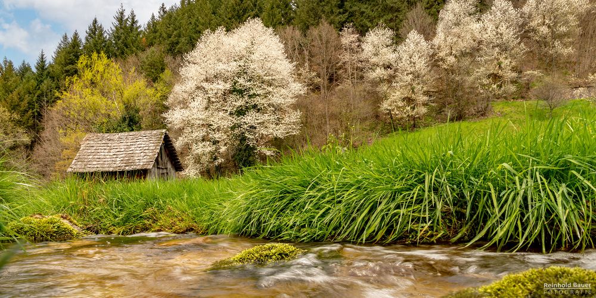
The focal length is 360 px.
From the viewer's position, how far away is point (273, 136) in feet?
97.2

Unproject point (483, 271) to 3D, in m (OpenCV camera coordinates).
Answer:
(1.29, 0.85, 2.52)

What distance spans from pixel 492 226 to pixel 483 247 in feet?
1.34

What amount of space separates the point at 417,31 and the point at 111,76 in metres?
35.9

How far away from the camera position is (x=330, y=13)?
50.5m

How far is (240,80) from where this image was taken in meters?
28.2

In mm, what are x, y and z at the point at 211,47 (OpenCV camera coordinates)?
(-7412, -8745, 31219)

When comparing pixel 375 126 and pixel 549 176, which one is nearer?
pixel 549 176

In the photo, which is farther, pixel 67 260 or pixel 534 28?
pixel 534 28

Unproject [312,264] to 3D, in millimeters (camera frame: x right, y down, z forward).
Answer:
(123, 976, 3055)

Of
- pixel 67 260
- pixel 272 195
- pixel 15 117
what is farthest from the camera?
pixel 15 117

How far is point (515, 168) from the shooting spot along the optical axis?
3.57 meters

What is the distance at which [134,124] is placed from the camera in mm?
31250

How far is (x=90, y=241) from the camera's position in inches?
238

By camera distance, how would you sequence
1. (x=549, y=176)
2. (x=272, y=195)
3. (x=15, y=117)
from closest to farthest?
(x=549, y=176)
(x=272, y=195)
(x=15, y=117)

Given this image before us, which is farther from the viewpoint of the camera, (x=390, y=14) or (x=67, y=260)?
(x=390, y=14)

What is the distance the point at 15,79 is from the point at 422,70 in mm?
55241

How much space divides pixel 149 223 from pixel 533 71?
40.5m

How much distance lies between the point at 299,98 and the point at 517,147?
1243 inches

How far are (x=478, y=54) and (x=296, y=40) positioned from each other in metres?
20.3

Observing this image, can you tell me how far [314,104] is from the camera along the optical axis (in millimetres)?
33844

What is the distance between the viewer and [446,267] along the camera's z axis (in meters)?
2.70

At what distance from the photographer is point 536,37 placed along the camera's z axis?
38.7 meters
